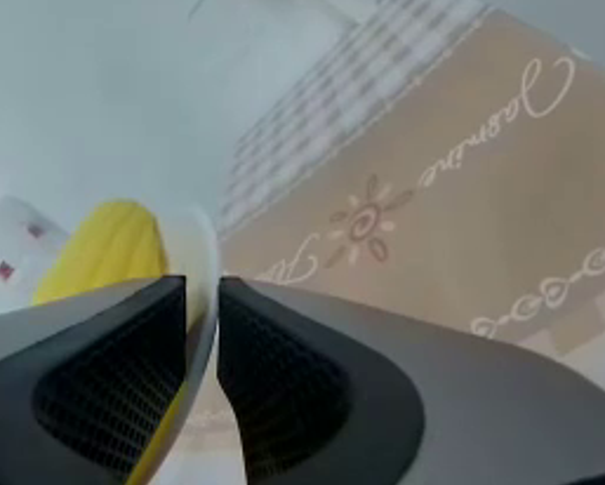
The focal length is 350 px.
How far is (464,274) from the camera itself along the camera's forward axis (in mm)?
284

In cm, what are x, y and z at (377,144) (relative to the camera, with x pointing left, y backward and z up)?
(-9.8, -44.8, 11.8)

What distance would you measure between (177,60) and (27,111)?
0.623 meters

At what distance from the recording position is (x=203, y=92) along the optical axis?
2.797 ft

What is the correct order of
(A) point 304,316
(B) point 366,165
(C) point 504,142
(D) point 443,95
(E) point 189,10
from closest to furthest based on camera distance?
(A) point 304,316 < (C) point 504,142 < (D) point 443,95 < (B) point 366,165 < (E) point 189,10

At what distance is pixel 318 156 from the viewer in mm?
555

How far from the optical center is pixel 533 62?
0.298 metres

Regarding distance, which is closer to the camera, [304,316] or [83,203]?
[304,316]

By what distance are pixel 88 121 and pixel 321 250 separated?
914mm

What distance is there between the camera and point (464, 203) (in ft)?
1.018

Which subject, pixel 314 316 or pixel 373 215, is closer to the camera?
pixel 314 316

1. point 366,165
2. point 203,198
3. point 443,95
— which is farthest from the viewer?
point 203,198

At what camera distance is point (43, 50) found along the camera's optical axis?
73.5 centimetres

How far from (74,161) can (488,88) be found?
1.228 m

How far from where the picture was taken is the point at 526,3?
0.680 metres

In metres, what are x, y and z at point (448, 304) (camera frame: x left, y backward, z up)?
(-0.108, -0.283, -0.050)

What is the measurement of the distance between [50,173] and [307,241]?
115.6cm

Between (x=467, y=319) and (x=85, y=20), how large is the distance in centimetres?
99.4

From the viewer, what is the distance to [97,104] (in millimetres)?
880

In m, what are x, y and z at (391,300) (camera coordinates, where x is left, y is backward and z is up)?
(-0.076, -0.327, -0.050)

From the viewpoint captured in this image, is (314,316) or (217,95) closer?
(314,316)

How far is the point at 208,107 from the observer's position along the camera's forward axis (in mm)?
887

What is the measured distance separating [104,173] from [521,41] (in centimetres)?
119.9
